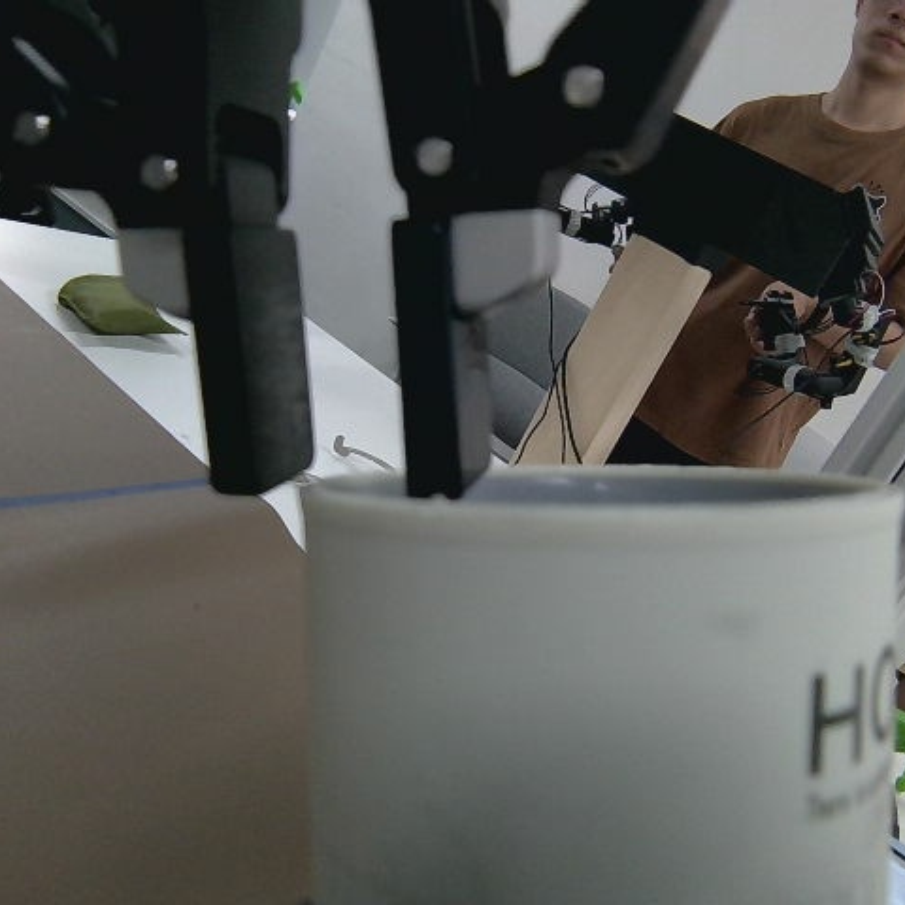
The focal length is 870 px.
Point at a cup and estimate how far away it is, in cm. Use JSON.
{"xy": [602, 687], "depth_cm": 11.3}
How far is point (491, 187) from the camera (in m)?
0.12
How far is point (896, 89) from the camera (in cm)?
150.6
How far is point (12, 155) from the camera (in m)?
0.13
